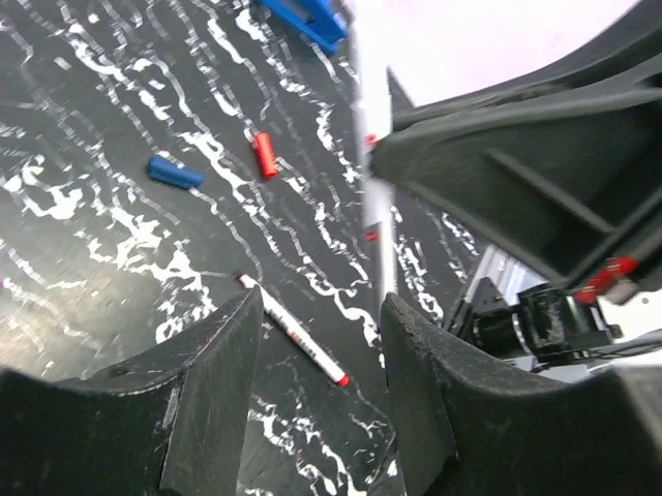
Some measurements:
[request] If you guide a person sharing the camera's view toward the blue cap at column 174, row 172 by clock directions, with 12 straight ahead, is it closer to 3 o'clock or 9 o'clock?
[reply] 9 o'clock.
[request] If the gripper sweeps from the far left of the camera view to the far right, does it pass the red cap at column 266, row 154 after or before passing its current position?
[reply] Before.
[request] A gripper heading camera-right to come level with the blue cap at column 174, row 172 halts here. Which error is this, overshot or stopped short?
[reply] Overshot.
